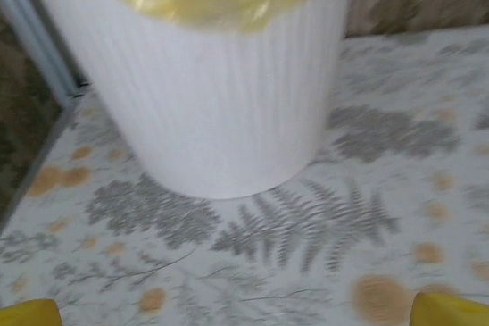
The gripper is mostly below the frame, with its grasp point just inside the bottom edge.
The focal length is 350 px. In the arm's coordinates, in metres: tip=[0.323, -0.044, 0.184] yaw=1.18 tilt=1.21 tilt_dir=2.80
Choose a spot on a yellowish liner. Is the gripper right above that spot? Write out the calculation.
Yellowish liner: at (216, 0)
Where the gripper would land: below the picture
Gap right in the picture ≈ -0.001 m
Gap up in the picture ≈ 0.148 m
Picture right, in the arm's axes = (cos(yaw), sin(yaw)) = (cos(1.18), sin(1.18)) = (0.381, 0.925)
Picture up, in the arm's axes = (-sin(yaw), cos(yaw)) = (-0.925, 0.381)
Move = gap right × picture right + gap up × picture up = -0.001 × (0.381, 0.925) + 0.148 × (-0.925, 0.381) = (-0.137, 0.055) m
Goal = tip + move = (0.323, -0.044) + (-0.137, 0.055) = (0.186, 0.011) m
Distance to move = √((-0.137)² + 0.055²) = 0.148 m
Lined up (within 0.02 m)? 0.148 ≥ 0.02, so no
